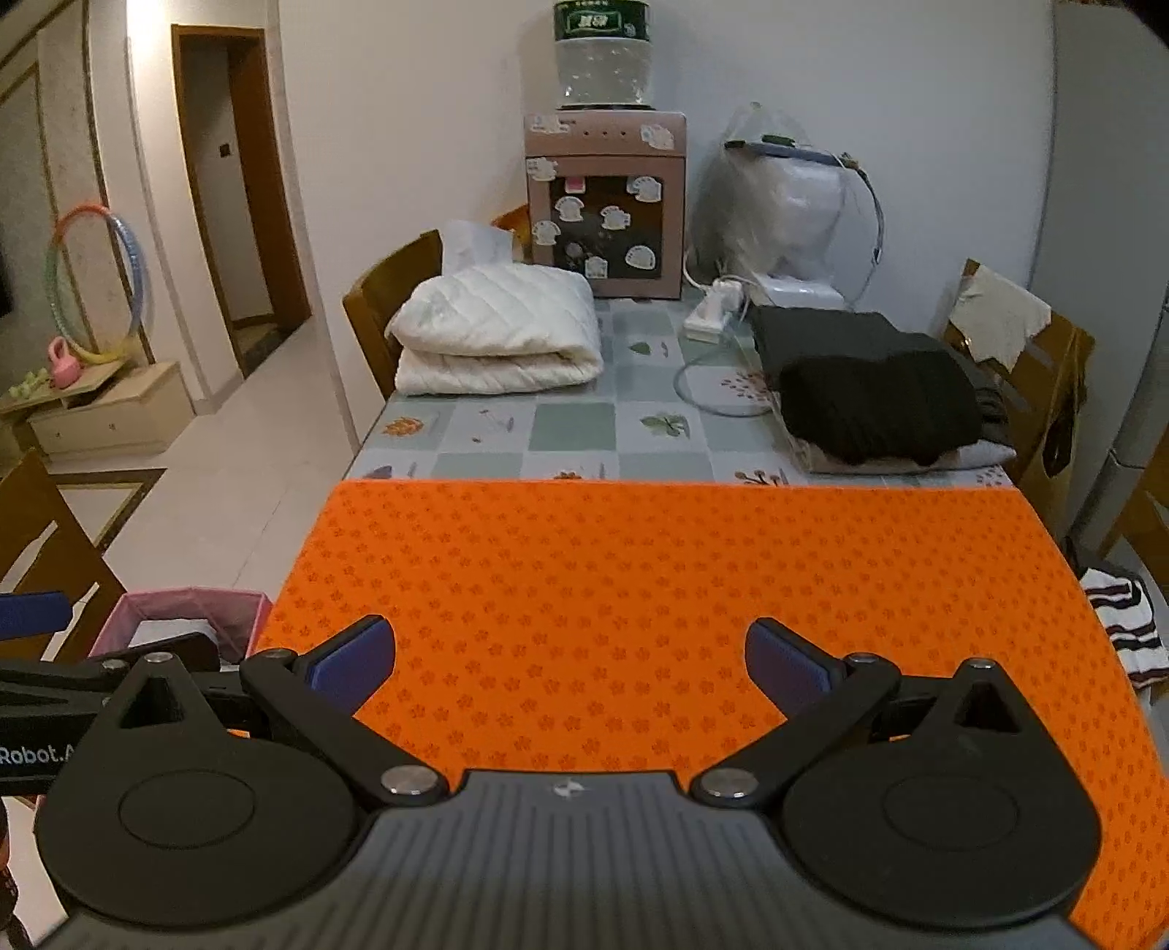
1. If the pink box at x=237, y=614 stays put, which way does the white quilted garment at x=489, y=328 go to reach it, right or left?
Left
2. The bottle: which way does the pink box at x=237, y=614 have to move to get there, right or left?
Right
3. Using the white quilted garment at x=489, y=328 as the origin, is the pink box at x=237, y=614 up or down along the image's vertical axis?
Down
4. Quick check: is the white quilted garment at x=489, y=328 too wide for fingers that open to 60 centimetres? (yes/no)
No
